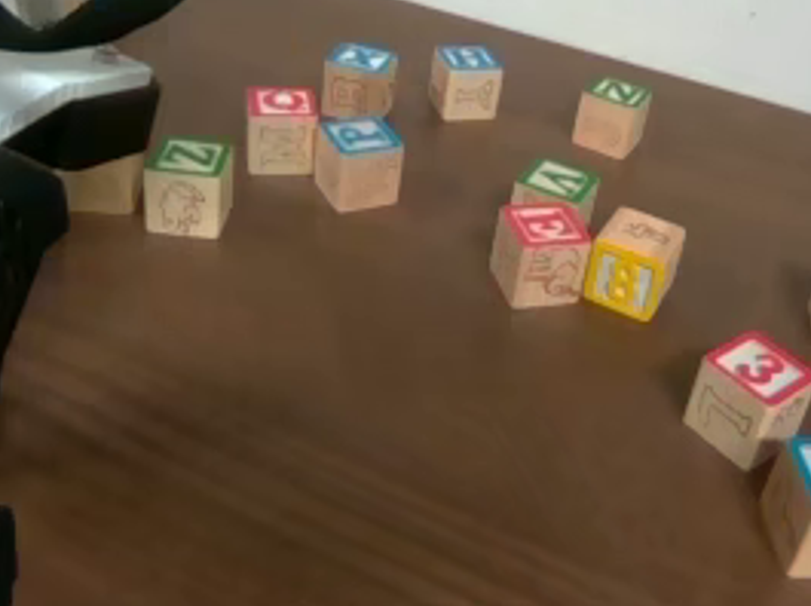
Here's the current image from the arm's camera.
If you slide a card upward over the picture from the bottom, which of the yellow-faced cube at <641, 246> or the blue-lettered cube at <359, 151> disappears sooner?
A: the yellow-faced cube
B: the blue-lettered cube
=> A
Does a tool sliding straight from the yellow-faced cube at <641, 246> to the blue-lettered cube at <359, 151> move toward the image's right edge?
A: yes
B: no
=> B
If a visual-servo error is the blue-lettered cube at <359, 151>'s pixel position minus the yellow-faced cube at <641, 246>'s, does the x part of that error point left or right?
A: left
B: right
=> A
